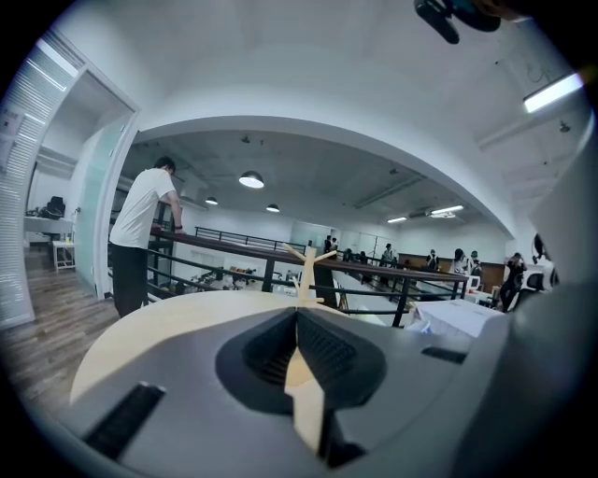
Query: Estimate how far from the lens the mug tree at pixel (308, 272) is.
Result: 32 cm.
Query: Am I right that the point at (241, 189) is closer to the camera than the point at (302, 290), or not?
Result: No.
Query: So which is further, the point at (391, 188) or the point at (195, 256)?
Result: The point at (195, 256).
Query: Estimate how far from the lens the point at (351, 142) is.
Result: 116 cm.
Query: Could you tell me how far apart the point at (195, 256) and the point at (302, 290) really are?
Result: 698 cm.
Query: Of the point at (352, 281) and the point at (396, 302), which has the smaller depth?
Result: The point at (396, 302).
